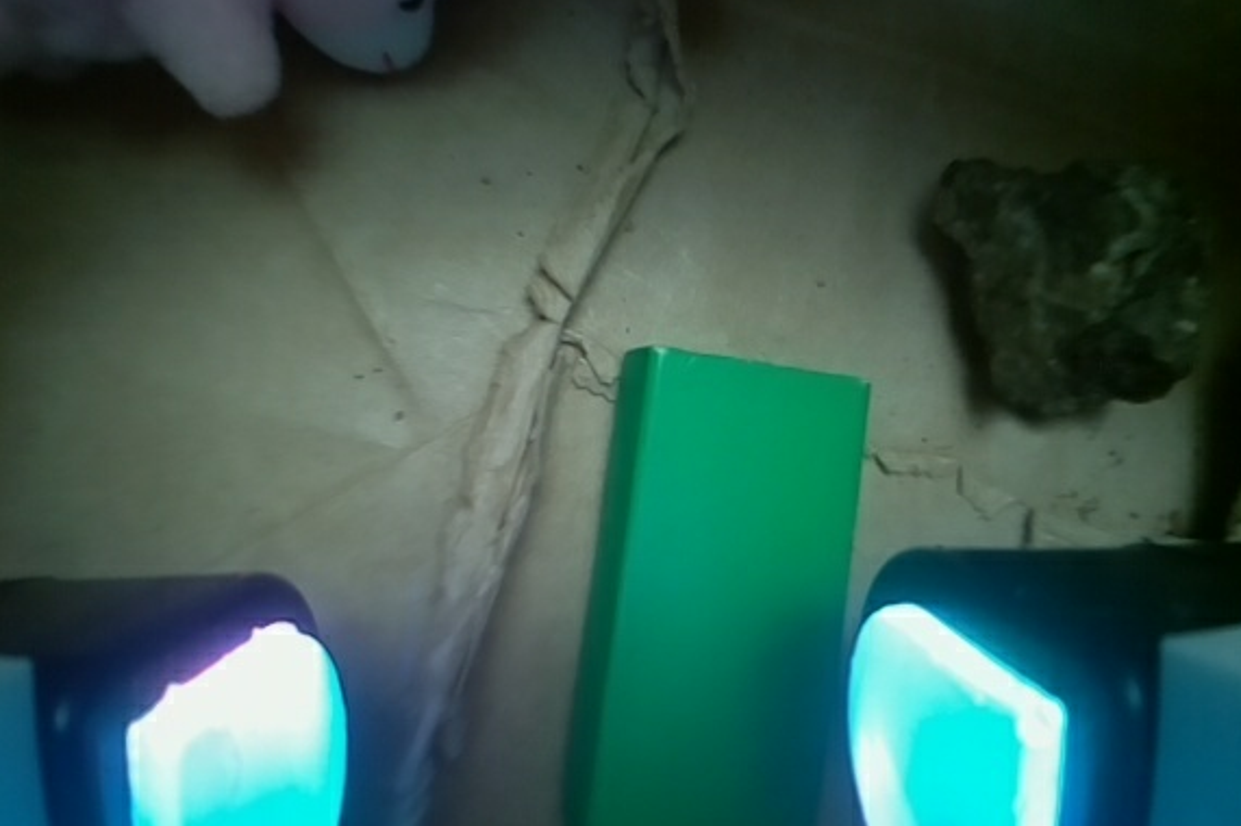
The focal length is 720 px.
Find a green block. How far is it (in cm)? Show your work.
Pixel: (707, 694)
Endpoints: (590, 606), (842, 641)
Span in pixels = √((842 - 590)² + (641 - 606)²) = 254 px
Real span ≈ 3.1 cm
Distance = focal length × real span / span in pixels = 720 × 3.1 / 254 = 8.8 cm
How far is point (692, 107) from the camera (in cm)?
10.9
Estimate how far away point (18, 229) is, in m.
0.097
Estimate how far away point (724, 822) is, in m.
0.083
